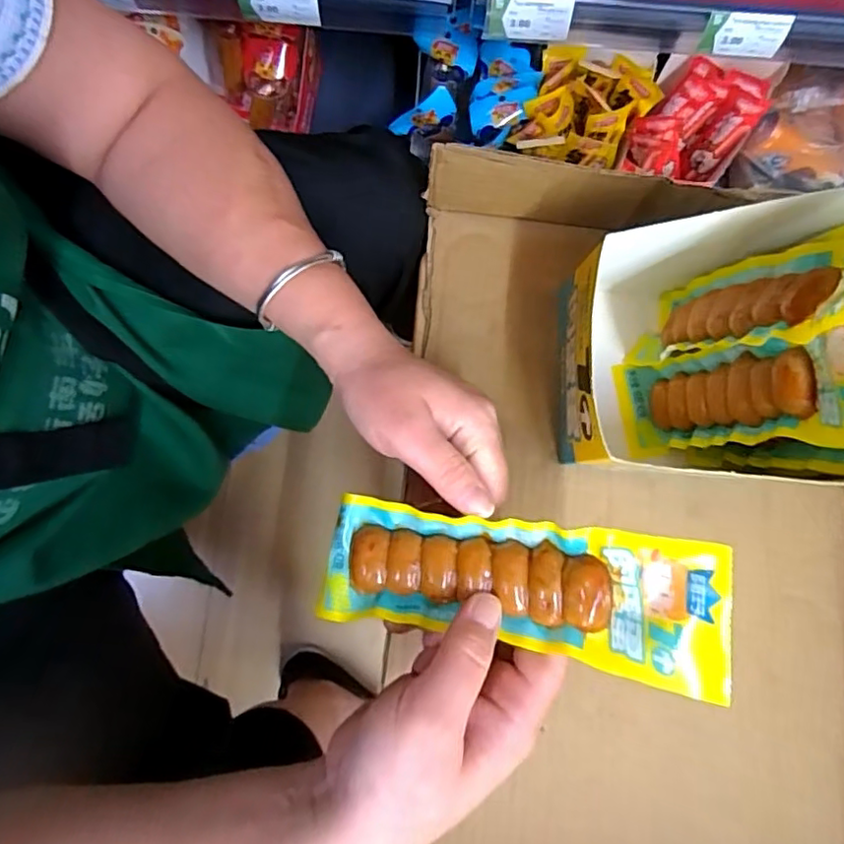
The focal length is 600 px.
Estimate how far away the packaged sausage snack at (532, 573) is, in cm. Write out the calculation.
Edge pixels: (331, 546), (731, 628)
True span ≈ 17.7 cm
Apparent span = √((731 − 331)² + (628 − 546)²) = 408 px
Depth = focal length × true span / apparent span = 600 × 17.7 / 408 = 26.0 cm
